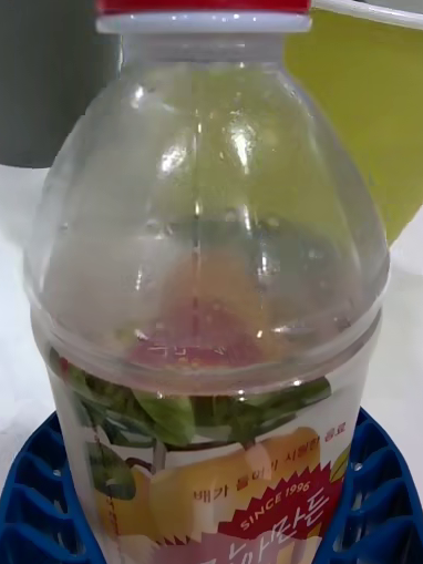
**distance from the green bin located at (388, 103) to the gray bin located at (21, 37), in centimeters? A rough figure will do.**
29

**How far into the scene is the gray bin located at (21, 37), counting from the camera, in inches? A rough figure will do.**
12

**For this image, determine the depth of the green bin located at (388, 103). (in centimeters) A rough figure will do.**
16

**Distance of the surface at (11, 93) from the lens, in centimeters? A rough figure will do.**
35

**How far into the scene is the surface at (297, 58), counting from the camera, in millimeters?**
159

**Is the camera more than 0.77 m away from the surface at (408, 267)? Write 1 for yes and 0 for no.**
0

